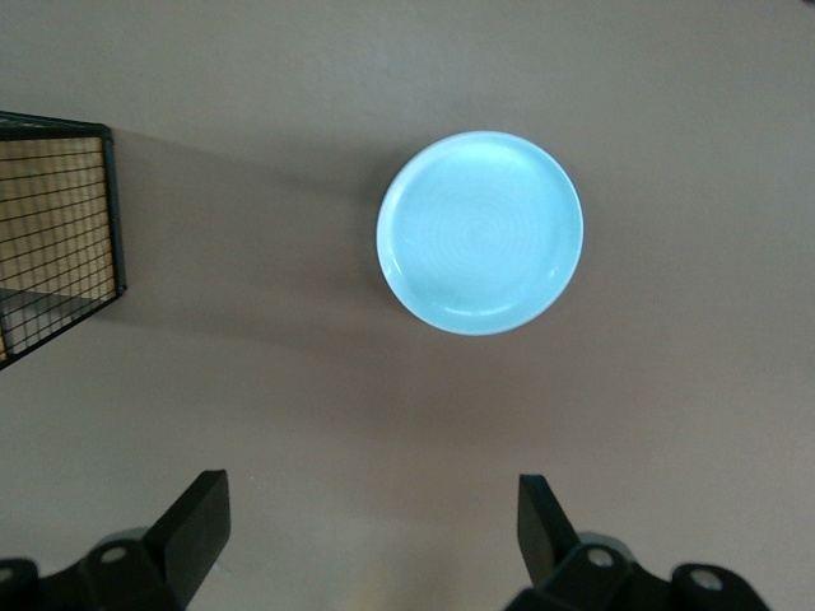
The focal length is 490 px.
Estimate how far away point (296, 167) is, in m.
0.437
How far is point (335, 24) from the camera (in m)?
0.395
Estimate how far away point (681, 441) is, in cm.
54.4
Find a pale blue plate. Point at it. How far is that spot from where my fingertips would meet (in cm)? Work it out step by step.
Where the fingertips would meet: pixel (378, 486), depth ≈ 16.4 cm
Pale blue plate: pixel (479, 229), depth ≈ 45.4 cm
Ahead = object depth - fingertip depth = 45.4 - 16.4 = 29.0 cm
Right of the fingertips ≈ 7.4 cm
Down from the fingertips ≈ -13.1 cm
Total distance = √(ahead² + right² + down²) = √(29.0² + 7.4² + (-13.1)²) = 32.7 cm
